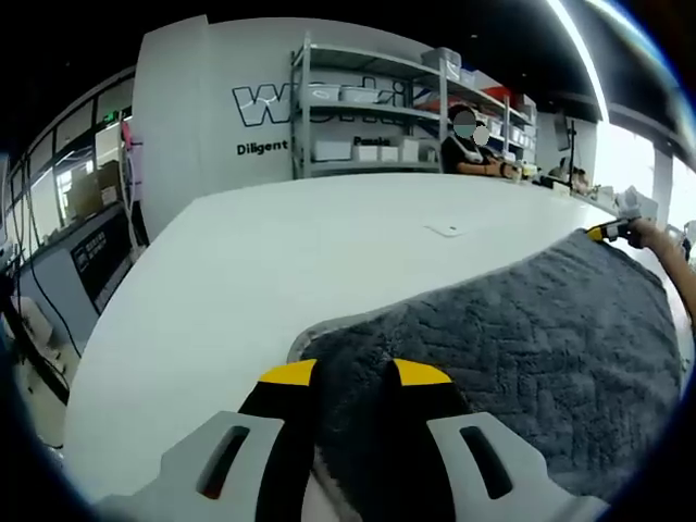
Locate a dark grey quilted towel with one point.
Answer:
(522, 348)

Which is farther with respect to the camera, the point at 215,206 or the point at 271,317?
the point at 215,206

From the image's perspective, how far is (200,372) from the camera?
0.109 metres

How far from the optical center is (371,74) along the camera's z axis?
2030 mm

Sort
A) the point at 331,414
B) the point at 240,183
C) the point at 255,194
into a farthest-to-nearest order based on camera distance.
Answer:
the point at 240,183 > the point at 255,194 > the point at 331,414

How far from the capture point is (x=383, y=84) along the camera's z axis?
7.037ft

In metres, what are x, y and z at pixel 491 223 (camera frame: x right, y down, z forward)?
(0.247, -0.068, 0.354)

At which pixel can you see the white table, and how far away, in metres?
(283, 250), 0.258 metres

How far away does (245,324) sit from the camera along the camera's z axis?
0.152m

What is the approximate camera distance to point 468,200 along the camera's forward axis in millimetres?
500

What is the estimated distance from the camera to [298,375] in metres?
0.094

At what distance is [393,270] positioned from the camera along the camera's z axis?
219 millimetres

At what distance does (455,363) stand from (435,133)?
3293 millimetres

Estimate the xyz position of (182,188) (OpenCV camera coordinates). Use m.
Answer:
(-1.641, -0.701, 1.699)

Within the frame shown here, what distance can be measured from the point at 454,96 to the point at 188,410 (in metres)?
3.732

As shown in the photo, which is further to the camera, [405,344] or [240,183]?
[240,183]

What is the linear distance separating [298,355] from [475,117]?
6.015 feet

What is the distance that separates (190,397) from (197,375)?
17 mm

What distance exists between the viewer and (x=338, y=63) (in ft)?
5.534
